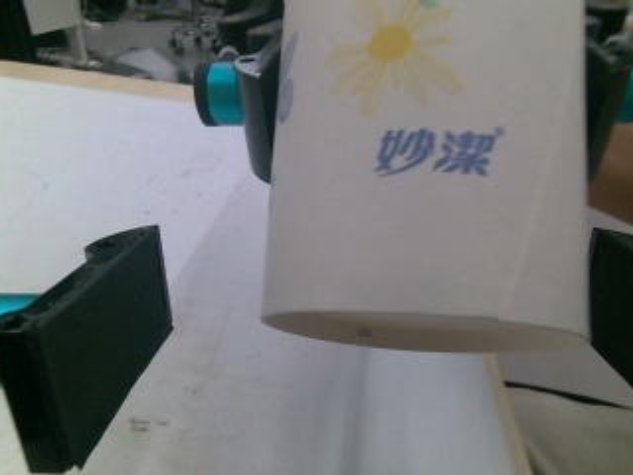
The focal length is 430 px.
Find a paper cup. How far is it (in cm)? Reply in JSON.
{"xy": [426, 222], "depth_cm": 7.1}
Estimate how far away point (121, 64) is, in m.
1.776
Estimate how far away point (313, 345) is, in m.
0.229
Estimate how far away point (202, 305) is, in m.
0.242
